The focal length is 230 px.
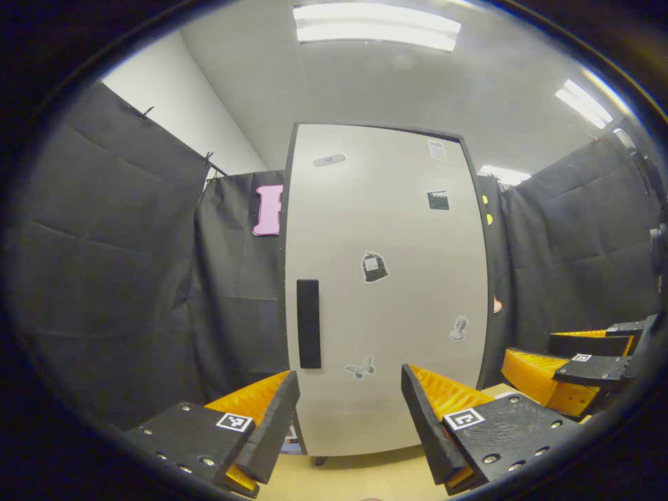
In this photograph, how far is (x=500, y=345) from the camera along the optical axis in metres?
0.67

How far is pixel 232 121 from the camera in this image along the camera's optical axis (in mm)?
2060

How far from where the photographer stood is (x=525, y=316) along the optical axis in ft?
2.17

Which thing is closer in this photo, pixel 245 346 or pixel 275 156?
pixel 245 346

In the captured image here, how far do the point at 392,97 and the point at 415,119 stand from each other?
40.1cm

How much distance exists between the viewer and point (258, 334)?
91.1 centimetres

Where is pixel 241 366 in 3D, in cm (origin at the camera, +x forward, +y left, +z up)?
(84.9, 44.4, -61.4)

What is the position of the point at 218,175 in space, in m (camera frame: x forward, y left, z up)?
(1.429, 0.877, 0.649)

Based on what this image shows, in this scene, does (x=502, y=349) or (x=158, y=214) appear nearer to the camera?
(x=502, y=349)

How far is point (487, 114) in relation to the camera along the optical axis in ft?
4.69

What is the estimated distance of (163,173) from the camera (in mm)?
820

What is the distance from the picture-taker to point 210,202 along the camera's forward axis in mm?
1136

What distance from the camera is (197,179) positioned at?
109.3cm

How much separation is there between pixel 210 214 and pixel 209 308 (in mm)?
582

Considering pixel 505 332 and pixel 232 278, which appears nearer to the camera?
pixel 505 332

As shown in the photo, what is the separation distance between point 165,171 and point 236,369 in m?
1.17

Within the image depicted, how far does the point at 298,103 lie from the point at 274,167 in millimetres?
1463
